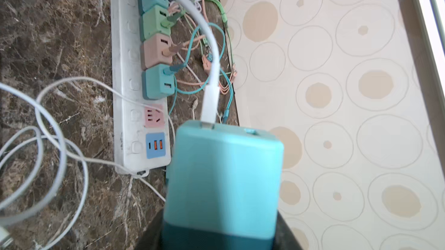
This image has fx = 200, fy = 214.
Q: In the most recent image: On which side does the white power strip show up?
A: left
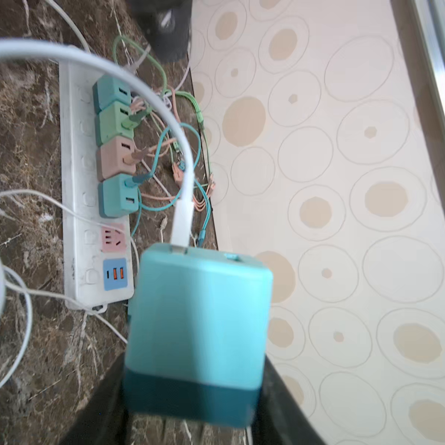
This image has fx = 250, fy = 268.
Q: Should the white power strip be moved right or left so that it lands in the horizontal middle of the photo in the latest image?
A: right
